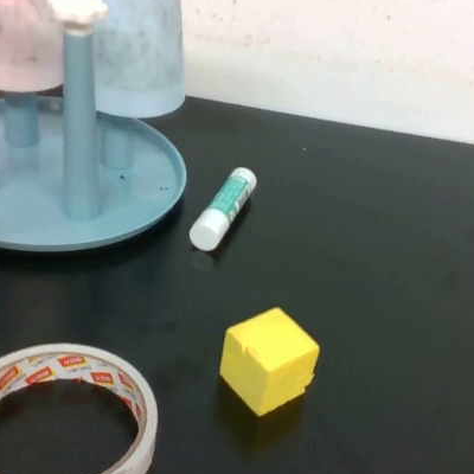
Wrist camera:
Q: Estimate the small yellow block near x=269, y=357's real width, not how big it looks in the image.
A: roughly 0.05 m
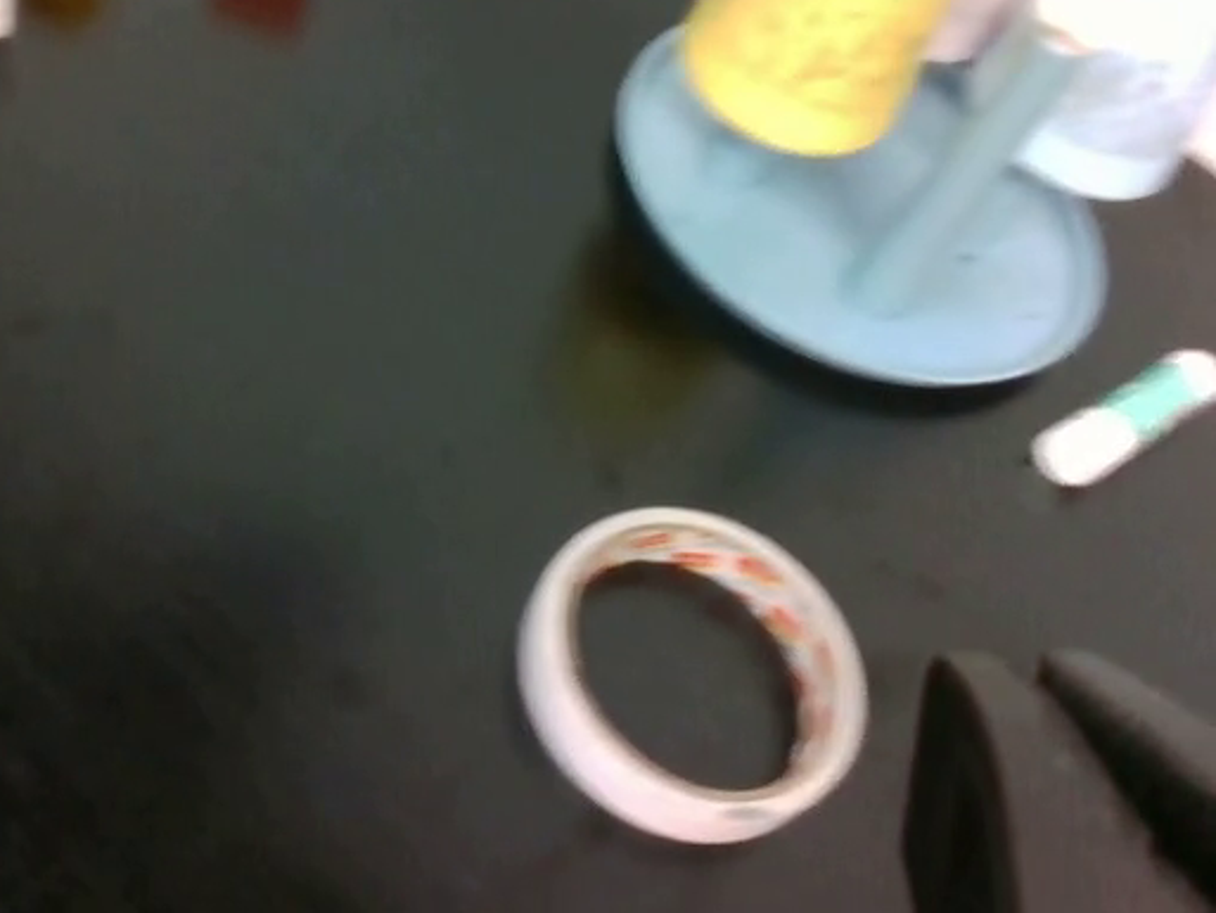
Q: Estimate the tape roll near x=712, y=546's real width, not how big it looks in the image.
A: roughly 0.09 m
